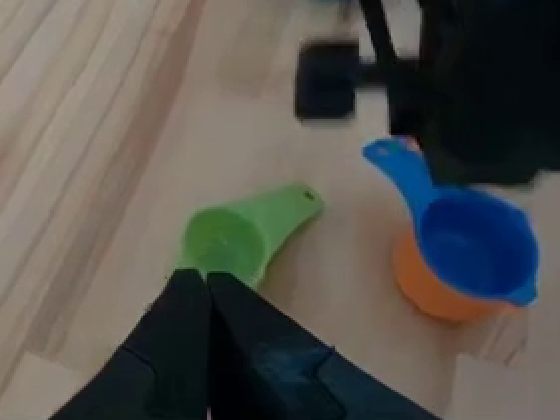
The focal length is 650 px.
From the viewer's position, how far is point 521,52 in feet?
0.740

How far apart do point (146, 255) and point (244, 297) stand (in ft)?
1.221

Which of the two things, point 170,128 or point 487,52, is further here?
point 170,128

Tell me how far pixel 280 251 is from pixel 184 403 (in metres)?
0.419

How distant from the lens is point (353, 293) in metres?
0.479

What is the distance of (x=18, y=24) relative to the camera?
21.33 inches

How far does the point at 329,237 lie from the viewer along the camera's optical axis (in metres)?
0.498

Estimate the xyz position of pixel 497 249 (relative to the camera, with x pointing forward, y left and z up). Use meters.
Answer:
(0.485, -0.147, -0.027)

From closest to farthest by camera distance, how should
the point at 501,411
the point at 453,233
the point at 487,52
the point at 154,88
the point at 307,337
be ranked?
1. the point at 307,337
2. the point at 487,52
3. the point at 501,411
4. the point at 453,233
5. the point at 154,88

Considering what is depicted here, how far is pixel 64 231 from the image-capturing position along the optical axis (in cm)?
45.1

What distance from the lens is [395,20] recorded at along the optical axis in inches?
25.17

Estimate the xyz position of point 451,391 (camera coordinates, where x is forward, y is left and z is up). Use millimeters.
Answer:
(457, -110, -120)

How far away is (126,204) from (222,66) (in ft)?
0.540

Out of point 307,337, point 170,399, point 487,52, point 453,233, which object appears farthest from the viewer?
point 453,233

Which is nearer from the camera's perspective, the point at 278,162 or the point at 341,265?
the point at 341,265

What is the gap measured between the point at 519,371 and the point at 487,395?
0.032 metres

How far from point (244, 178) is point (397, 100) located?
0.181 meters

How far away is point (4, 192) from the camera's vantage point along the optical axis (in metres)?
0.456

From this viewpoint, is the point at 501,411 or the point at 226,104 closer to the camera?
the point at 501,411

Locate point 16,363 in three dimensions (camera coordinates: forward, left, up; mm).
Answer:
(396, 170, -100)

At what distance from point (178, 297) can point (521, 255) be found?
0.417m

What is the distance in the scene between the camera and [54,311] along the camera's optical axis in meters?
0.419

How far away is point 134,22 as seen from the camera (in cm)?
57.1
